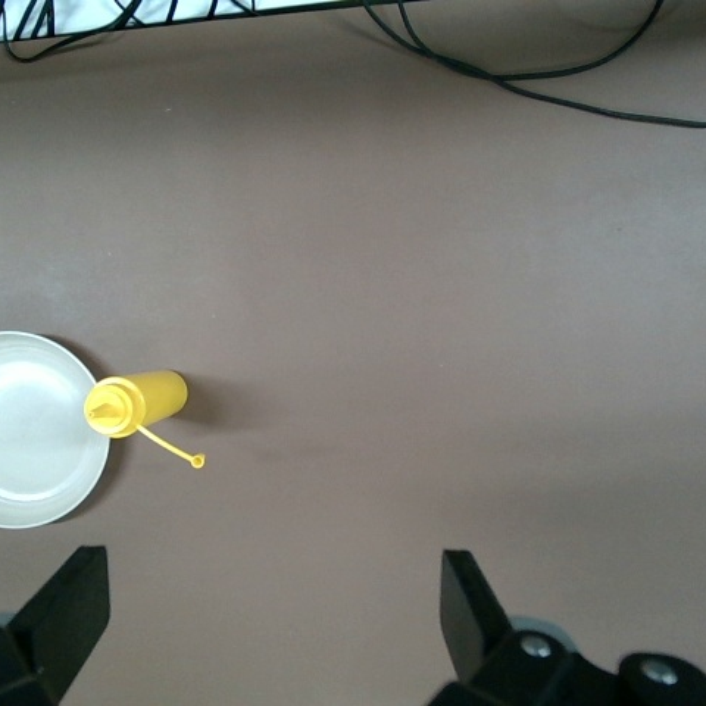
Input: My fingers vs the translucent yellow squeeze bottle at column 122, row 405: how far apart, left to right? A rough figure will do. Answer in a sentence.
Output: It comes to 135 millimetres to the left.
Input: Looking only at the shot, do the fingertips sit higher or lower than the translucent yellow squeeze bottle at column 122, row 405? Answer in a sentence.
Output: The fingertips are lower in the shot.
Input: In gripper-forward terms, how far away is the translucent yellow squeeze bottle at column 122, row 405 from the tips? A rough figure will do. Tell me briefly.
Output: About 273 millimetres along the axis.
